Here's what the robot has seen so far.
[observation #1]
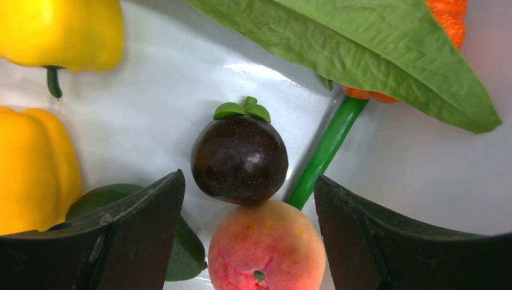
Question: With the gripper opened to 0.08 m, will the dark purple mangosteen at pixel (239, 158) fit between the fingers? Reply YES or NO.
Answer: YES.

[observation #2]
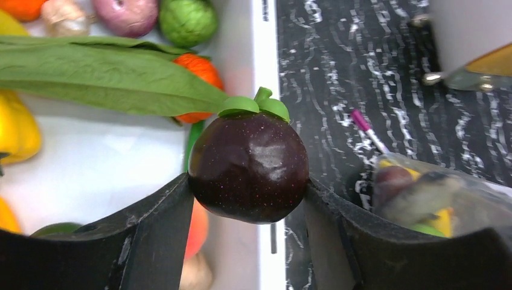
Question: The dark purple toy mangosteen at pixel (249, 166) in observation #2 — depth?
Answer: I'd say 0.112 m.

